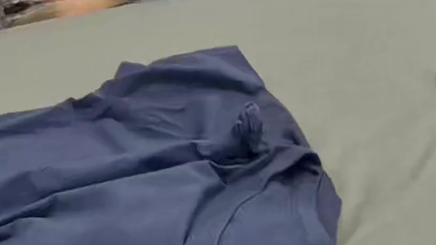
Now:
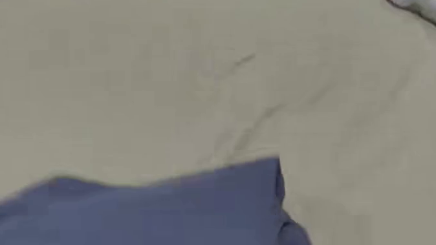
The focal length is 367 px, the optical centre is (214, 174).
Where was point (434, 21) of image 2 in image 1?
out of view
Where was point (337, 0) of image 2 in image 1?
[393, 82]
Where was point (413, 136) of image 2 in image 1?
out of view
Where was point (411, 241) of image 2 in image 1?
out of view
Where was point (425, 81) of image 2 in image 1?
out of view
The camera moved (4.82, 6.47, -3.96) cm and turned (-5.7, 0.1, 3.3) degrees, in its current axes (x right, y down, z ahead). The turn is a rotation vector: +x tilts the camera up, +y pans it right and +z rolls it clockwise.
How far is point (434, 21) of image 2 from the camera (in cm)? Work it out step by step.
Same point in image 1: out of view, so can't triangulate
Depth by eye ~ 37.0 cm
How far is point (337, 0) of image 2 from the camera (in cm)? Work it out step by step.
Same point in image 1: (393, 82)
Lens distortion: too large to triangulate
Depth by eye ~ 44.3 cm
